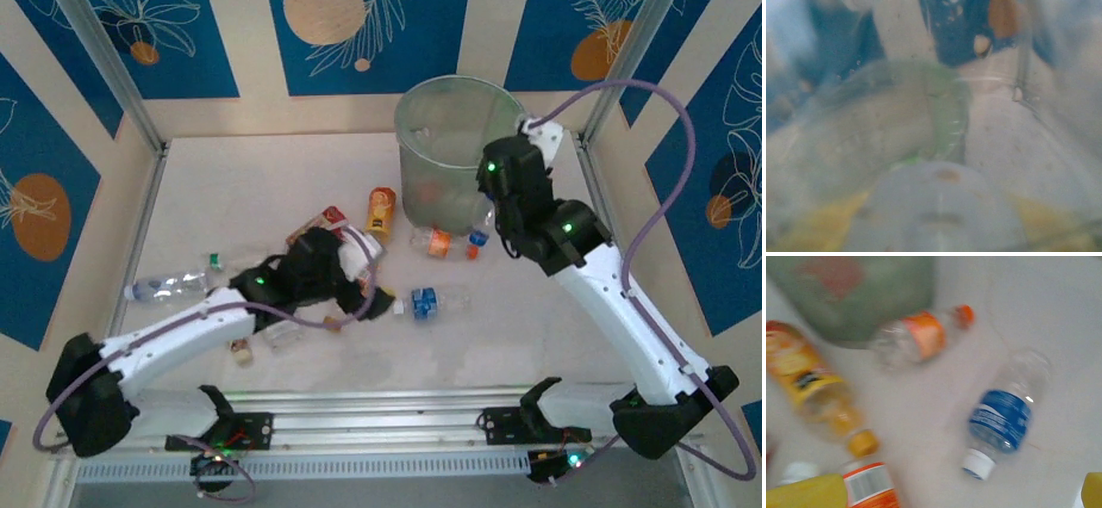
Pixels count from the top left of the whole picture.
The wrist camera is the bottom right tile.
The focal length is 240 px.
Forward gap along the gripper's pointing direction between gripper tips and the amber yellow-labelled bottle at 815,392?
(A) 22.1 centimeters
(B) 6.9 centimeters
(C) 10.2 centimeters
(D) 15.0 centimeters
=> (D)
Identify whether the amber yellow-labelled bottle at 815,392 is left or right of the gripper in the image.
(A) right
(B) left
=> (B)
